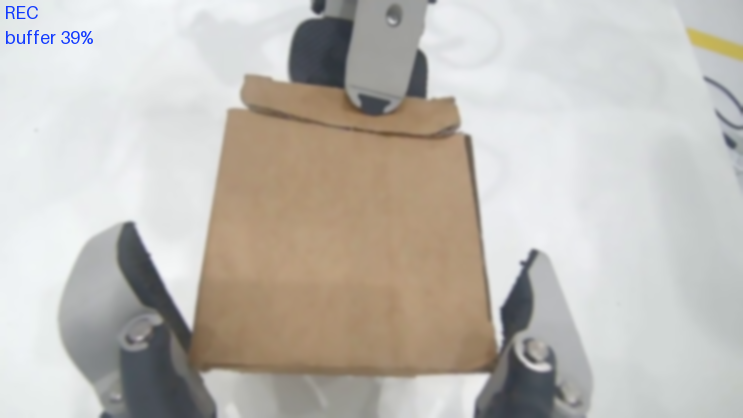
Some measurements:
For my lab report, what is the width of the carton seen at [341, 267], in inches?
Close to 3.1 inches.
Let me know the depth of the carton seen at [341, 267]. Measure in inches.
Close to 3.8 inches.
